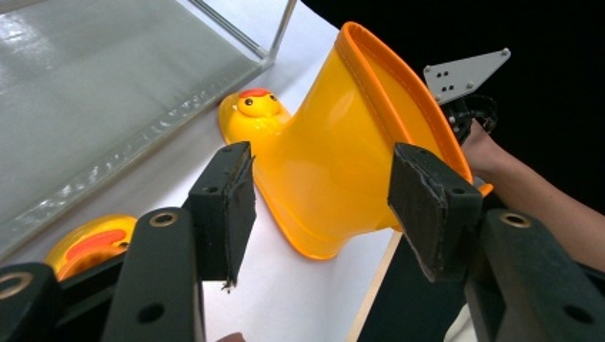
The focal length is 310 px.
Looking at the point at (283, 285) and the point at (102, 43), the one further back is the point at (102, 43).
The estimated distance from the point at (92, 94) to the point at (36, 150) is 0.077 m.
In this image, the depth of the point at (36, 150) is roughly 0.274 m.
The point at (131, 268) lies at roughly 0.059 m from the camera.
Taking depth into account, the point at (283, 285) and the point at (102, 43) are 0.334 m apart.
How much farther the point at (560, 211) is than the point at (356, 130) from the camera: 0.198 m.
